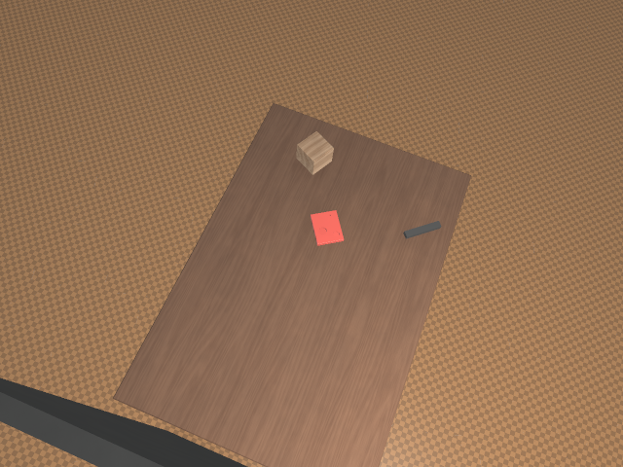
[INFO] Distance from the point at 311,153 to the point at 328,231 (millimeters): 177 mm
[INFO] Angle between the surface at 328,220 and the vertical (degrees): 90 degrees
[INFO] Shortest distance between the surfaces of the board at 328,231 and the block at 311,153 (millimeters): 101 mm
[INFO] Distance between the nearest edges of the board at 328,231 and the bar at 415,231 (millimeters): 134 mm
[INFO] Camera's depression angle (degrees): 66 degrees
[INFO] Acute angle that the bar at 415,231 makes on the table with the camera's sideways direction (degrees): 19 degrees
